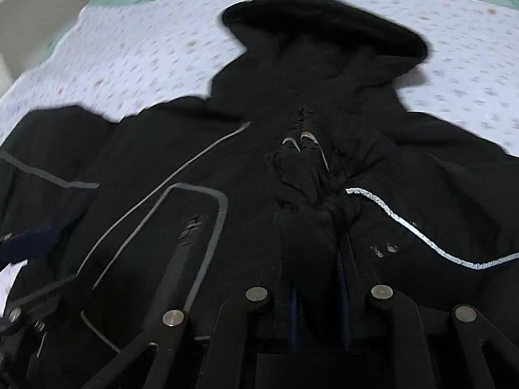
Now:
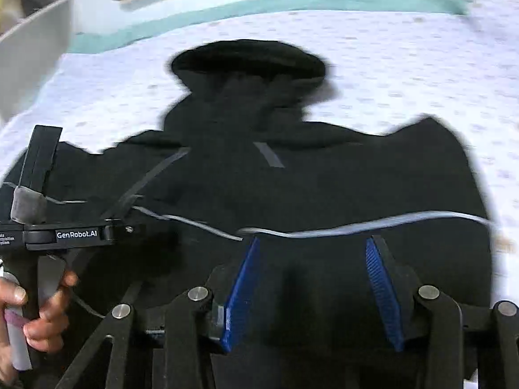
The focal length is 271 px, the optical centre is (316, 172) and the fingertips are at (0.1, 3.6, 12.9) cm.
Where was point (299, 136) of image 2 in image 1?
[405, 127]
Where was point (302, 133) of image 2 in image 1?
[404, 124]
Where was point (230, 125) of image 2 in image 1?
[305, 100]
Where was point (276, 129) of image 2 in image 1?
[370, 114]
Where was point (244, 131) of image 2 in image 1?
[325, 109]
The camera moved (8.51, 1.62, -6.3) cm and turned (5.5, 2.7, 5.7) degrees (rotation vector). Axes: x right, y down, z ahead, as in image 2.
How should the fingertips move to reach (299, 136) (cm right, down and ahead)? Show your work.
Match in image 1: (405, 127)
Lens distortion: small
Without the rotation = (405, 127) rotated by (-5.5, -2.7, -5.7) degrees = (387, 146)
Shift in x = 387 - 299 = 88 px
Pixels from centre = 387 - 316 = 71 px
Depth = (focal length × move right - pixels from centre × move ahead) / shift = (271 × 8.51 - 71 × (-6.3)) / 88 = (2306.21 - (-447.3)) / 88 = 2753.51 / 88 = 31.3 cm
Right of the camera = (x - centre x) × depth / focal length = (299 - 316) × 31.3 / 271 = -2.0 cm
Down from the camera = (y - centre y) × depth / focal length = (136 - 172) × 31.3 / 271 = -4.2 cm
Offset = (right, down, depth) - fingertips = (-2.0, -4.2, 31.3) - (0.1, 3.6, 12.9) = (-2.1, -7.8, 18.4) cm
Between the fingers? no
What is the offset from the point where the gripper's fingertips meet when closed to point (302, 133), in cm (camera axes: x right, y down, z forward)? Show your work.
Match in image 1: (404, 124)
Lens distortion: small
Without the rotation = (404, 124) rotated by (-5.5, -2.7, -5.7) degrees = (385, 143)
Shift in x = 385 - 302 = 83 px
Pixels from centre = 385 - 316 = 69 px
Depth = (focal length × move right - pixels from centre × move ahead) / shift = (271 × 8.51 - 69 × (-6.3)) / 83 = (2306.21 - (-434.7)) / 83 = 2740.91 / 83 = 33.0 cm
Right of the camera = (x - centre x) × depth / focal length = (302 - 316) × 33.0 / 271 = -1.7 cm
Down from the camera = (y - centre y) × depth / focal length = (133 - 172) × 33.0 / 271 = -4.7 cm
Offset = (right, down, depth) - fingertips = (-1.7, -4.7, 33.0) - (0.1, 3.6, 12.9) = (-1.8, -8.3, 20.1) cm
Between the fingers? no
